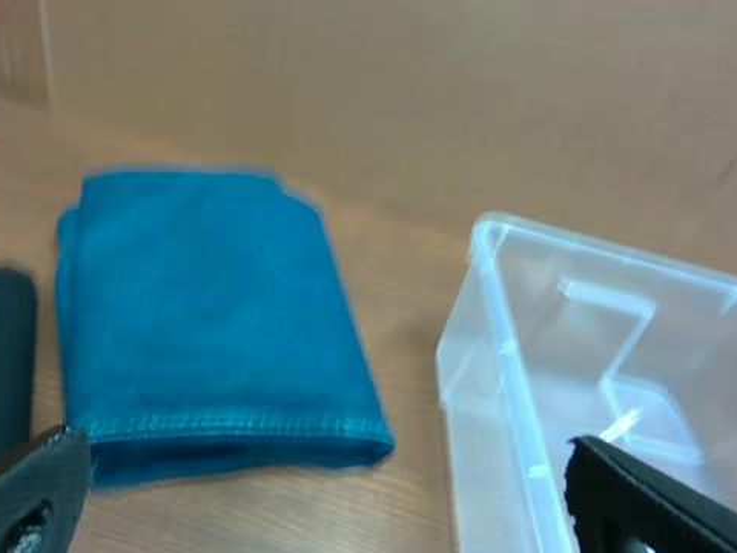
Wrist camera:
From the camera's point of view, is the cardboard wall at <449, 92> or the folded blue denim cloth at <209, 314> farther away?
the cardboard wall
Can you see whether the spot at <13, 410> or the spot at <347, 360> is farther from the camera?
the spot at <347, 360>
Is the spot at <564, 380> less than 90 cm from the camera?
yes
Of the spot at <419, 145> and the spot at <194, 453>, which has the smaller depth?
the spot at <194, 453>
